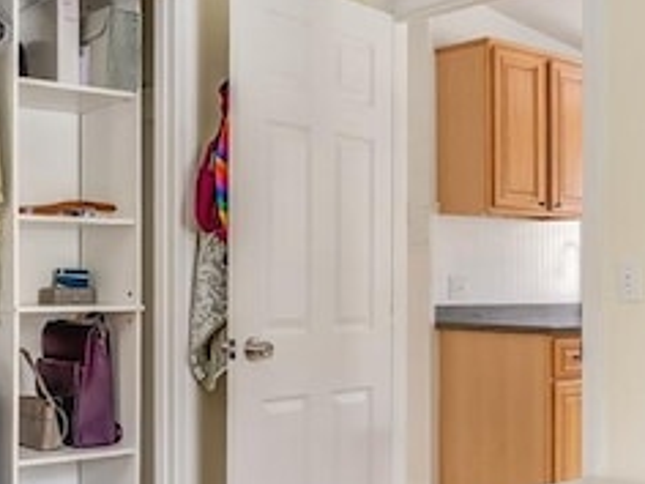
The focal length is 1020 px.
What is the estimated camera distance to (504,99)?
4.95 metres

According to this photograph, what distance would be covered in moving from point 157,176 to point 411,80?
2210 millimetres

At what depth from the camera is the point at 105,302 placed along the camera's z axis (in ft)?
10.7

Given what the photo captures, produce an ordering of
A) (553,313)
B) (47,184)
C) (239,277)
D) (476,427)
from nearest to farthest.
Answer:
1. (239,277)
2. (47,184)
3. (476,427)
4. (553,313)

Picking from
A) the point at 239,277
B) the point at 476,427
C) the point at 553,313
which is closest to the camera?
the point at 239,277

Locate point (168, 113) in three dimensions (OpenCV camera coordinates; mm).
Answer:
(-469, -382, 3101)

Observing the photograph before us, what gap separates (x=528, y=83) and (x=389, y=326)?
2.16 m

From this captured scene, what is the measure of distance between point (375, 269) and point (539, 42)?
2963 millimetres

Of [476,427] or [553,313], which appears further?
[553,313]

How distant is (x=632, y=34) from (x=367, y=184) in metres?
0.91

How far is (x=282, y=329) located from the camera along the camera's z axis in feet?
9.65

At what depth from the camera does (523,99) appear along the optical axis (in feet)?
16.6

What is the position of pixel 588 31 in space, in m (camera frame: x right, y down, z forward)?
(0.72, -0.57, 2.93)

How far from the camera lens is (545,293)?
5722 millimetres

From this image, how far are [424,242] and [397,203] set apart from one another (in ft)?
4.89

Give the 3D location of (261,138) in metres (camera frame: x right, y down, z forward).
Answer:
(-0.18, -0.29, 2.90)

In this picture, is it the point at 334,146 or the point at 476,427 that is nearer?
the point at 334,146

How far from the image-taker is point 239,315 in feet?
9.16

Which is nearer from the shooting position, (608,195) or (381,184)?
(608,195)

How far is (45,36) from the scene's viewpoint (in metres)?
3.18

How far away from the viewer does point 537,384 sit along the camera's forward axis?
450cm

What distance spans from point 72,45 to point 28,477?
139cm

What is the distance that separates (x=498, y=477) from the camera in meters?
4.61
